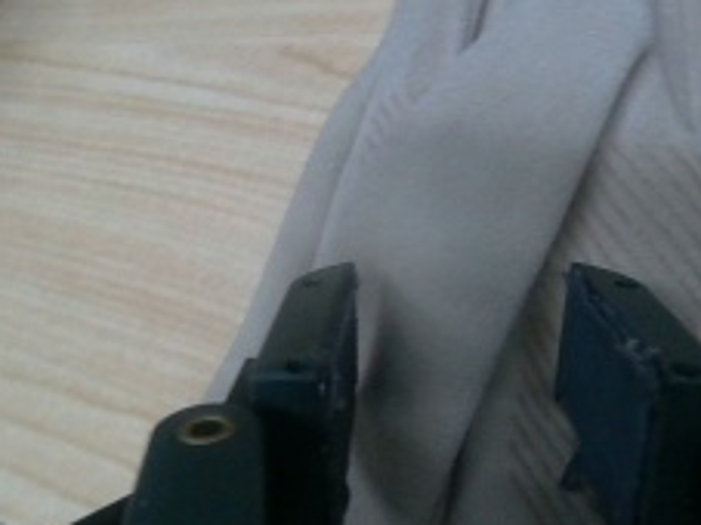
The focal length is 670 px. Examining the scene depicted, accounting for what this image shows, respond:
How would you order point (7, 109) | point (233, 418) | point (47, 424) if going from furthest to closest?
point (7, 109) → point (47, 424) → point (233, 418)

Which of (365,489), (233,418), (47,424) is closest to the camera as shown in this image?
(233,418)

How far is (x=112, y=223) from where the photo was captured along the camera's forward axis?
17.0 cm

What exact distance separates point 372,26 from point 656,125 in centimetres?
9.4

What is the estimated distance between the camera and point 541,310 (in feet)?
0.313

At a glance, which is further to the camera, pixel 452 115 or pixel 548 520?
pixel 452 115

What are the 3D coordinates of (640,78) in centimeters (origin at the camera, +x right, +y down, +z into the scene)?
(4.4, -2.8, 10.0)

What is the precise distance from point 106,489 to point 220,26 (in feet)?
0.418

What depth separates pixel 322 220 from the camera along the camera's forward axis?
0.414 feet

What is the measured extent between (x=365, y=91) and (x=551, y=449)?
89mm

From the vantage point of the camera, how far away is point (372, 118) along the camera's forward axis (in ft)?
0.429

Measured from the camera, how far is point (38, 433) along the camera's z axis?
0.480 feet

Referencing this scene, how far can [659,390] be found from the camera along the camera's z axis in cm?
6.3

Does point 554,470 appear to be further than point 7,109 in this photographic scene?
No

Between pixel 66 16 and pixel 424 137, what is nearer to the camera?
pixel 424 137

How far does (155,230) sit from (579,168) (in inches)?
4.12

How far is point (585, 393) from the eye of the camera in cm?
7.8

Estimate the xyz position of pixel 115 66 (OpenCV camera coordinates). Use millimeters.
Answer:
(-67, -57, 201)

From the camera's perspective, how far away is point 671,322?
0.241 ft

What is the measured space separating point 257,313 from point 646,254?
2.80 inches

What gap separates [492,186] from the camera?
0.323ft

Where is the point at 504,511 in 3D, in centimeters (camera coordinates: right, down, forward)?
(2.0, 3.2, 8.3)
